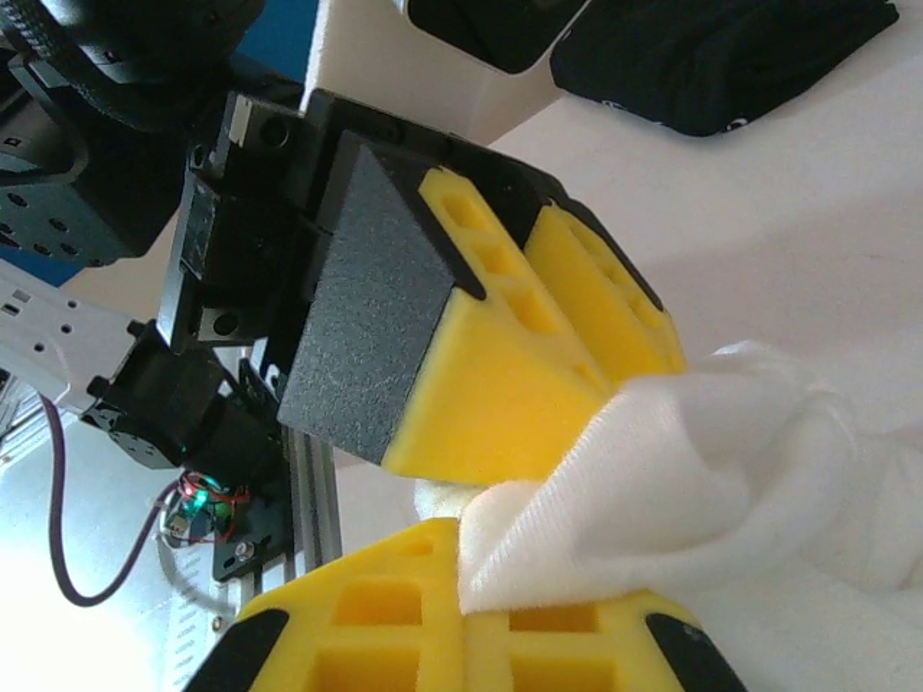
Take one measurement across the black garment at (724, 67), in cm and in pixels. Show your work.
Physical size ≈ 24.7 cm
Opposite edges: (553, 67), (834, 67)
Size in pixels = 834 - 553 = 281 px
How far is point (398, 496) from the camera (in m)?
0.383
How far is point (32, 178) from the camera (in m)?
0.183
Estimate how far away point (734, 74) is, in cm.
39.6
